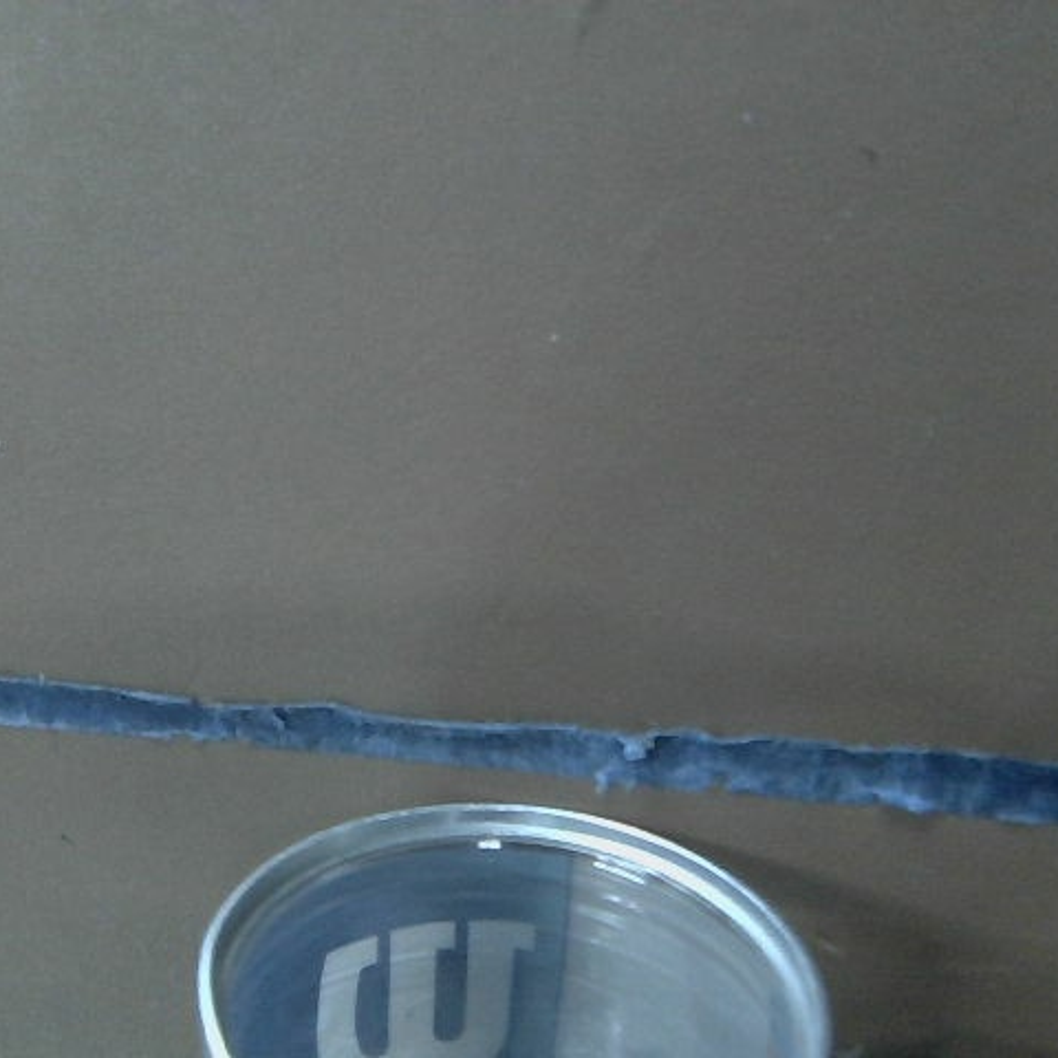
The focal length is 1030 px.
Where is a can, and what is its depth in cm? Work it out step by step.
Position in the image: (441, 931)
Edges: (208, 931), (790, 931)
Size in pixels = 790 - 208 = 582 px
Actual size ≈ 8.7 cm
Distance from the camera = focal length · actual size / size in pixels = 1030 · 8.7 / 582 = 15.4 cm
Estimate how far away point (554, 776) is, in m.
0.162
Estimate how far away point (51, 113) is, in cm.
15.6
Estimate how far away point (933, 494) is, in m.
0.142
